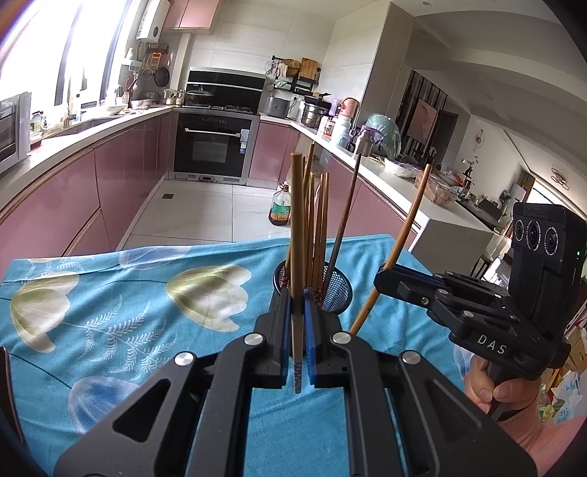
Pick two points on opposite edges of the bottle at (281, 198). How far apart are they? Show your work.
True size ≈ 34.6 cm
Opposite edges: (277, 225), (284, 184)
Size in the image = √((284 − 277)² + (225 − 184)²) = 42 px
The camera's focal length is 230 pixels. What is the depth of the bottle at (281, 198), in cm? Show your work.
Depth = focal length × true size ÷ size in the image = 230 × 34.6 ÷ 42 = 189.5 cm
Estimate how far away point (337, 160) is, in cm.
121.5
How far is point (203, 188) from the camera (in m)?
2.143
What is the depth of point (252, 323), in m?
0.286
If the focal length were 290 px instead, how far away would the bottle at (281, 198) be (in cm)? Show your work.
Depth = focal length × true size ÷ size in the image = 290 × 34.6 ÷ 42 = 238.9 cm
